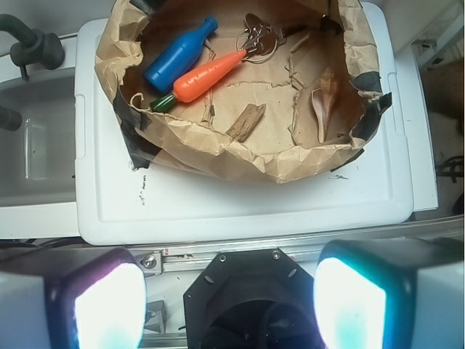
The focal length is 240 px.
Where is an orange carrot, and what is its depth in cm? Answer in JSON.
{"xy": [210, 75], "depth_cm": 27.6}
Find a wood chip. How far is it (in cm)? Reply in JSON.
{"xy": [245, 121], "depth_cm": 29.7}
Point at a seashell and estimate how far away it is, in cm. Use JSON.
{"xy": [324, 105], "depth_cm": 28.5}
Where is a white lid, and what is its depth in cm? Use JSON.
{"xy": [240, 206], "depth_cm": 29.6}
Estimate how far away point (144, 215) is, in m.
0.300
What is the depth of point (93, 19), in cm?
31.9
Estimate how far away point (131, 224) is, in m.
0.299
